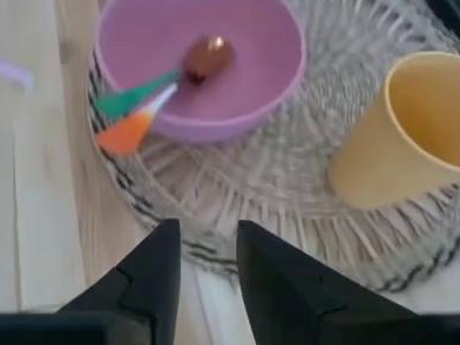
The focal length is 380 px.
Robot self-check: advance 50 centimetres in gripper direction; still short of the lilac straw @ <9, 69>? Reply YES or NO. NO.
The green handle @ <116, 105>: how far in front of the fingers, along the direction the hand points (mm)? 141 millimetres.
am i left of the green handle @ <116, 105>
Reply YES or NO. NO.
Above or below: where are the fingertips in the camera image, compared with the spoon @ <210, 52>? Below.
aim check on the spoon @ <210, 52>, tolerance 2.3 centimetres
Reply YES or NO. NO.
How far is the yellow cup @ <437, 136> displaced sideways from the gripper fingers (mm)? 170 millimetres right.
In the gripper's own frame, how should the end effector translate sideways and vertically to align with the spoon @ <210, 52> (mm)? 20 millimetres right and 34 millimetres up.
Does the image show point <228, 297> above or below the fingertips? Below.
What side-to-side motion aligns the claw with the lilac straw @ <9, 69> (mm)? 160 millimetres left.
